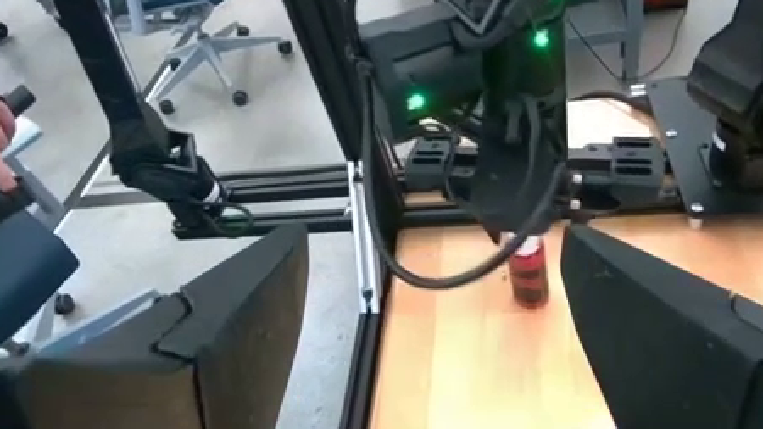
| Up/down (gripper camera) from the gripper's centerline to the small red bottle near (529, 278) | Down |
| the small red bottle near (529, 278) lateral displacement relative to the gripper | 11.2 cm to the right |
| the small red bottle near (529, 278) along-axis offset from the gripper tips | 31.8 cm |
